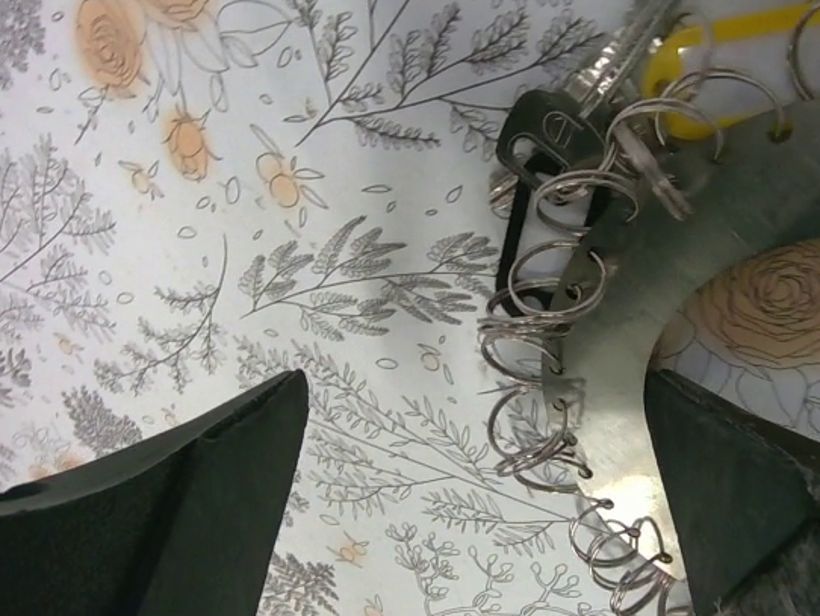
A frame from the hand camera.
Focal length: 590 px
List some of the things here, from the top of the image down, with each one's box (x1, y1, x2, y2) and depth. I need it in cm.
1. metal key ring holder: [654, 67, 790, 145], 11.9 cm
2. metal key ring holder: [599, 97, 725, 170], 11.8 cm
3. metal key ring holder: [534, 170, 640, 238], 13.0 cm
4. metal key ring holder: [508, 239, 608, 321], 14.7 cm
5. metal key ring holder: [478, 277, 560, 328], 15.4 cm
6. metal key ring holder: [480, 330, 563, 384], 16.7 cm
7. metal key ring holder: [487, 386, 579, 475], 17.3 cm
8. metal key ring holder: [569, 498, 640, 569], 18.6 cm
9. metal key ring holder: [579, 521, 669, 595], 18.0 cm

